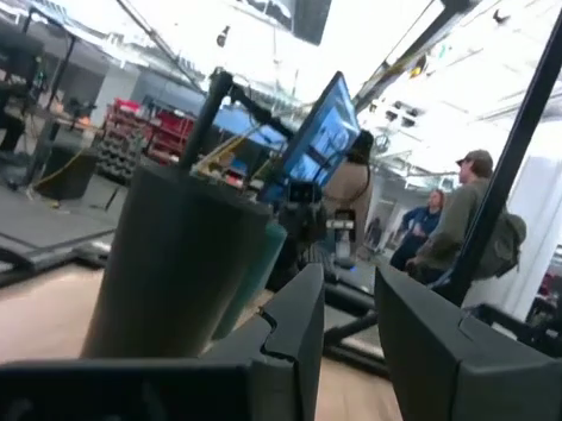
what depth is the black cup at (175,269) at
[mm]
196
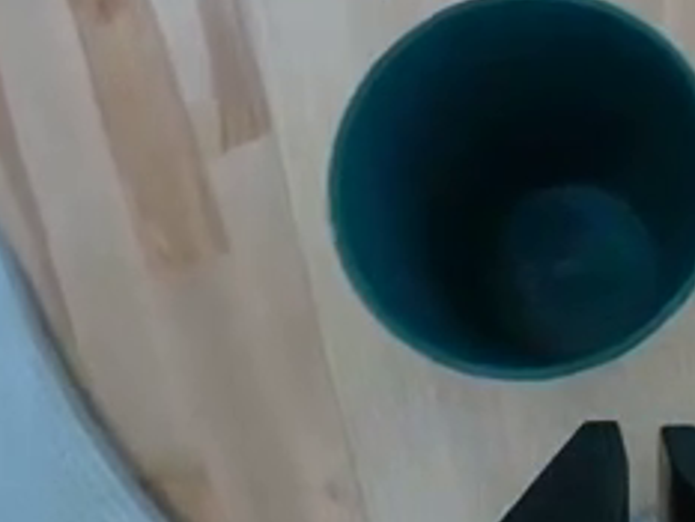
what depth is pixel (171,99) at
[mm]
521
